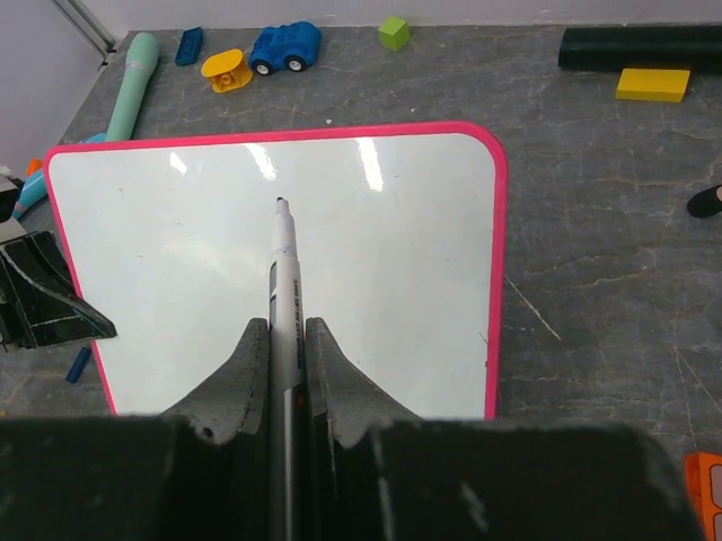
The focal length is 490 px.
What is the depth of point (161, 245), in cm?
36.1
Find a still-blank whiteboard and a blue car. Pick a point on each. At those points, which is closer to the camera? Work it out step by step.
Still-blank whiteboard: pixel (392, 188), depth ≈ 26.7 cm
Blue car: pixel (285, 47), depth ≈ 61.0 cm
Comparison: 26.7 < 61.0
Answer: still-blank whiteboard
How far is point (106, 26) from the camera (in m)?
0.86
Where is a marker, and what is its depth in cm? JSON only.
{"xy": [285, 371], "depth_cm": 11.5}
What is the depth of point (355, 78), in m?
0.58
